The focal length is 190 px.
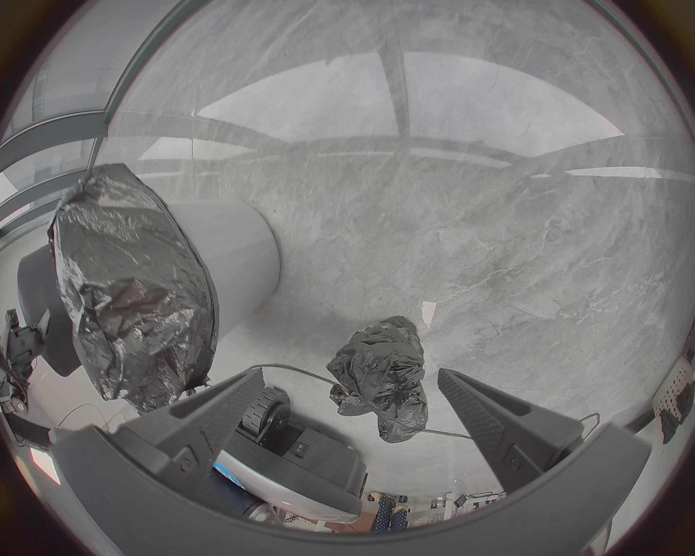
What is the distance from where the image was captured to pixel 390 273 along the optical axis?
0.235m

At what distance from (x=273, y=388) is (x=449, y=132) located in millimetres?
634

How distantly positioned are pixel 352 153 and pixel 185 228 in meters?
0.190

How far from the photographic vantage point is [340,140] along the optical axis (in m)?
0.187

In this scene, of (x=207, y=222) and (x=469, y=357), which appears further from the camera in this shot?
(x=469, y=357)

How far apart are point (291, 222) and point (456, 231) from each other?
210 millimetres

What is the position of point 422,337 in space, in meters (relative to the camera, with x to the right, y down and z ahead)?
(0.111, 0.085, 0.255)

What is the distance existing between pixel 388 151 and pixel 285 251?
0.632 feet

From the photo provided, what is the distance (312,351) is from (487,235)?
331 mm

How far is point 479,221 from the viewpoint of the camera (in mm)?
175

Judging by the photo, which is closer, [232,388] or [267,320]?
[232,388]

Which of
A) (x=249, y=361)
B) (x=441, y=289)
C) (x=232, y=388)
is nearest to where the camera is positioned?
(x=232, y=388)

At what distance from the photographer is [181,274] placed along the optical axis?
11.5 cm

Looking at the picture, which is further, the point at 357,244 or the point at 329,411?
the point at 329,411

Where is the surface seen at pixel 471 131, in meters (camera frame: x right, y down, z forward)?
(0.129, -0.153, 0.140)

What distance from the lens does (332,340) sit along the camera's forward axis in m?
0.308

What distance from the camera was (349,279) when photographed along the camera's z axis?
0.842 feet

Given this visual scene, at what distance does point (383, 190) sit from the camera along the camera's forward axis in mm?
198

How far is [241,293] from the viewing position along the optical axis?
19.9 cm

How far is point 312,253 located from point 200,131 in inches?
12.52

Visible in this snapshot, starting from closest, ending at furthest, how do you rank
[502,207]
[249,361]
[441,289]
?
[502,207], [441,289], [249,361]

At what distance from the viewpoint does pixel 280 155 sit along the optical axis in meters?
0.214

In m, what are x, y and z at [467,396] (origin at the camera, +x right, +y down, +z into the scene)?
(0.051, 0.049, 0.062)
